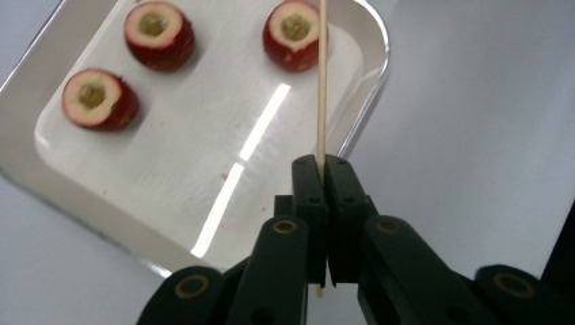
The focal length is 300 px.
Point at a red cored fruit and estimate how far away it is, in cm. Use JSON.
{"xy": [101, 104], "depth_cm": 13.1}
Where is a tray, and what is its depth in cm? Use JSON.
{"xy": [170, 184], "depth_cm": 14.3}
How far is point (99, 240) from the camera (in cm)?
14.3
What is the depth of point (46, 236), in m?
0.144
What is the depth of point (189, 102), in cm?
14.8
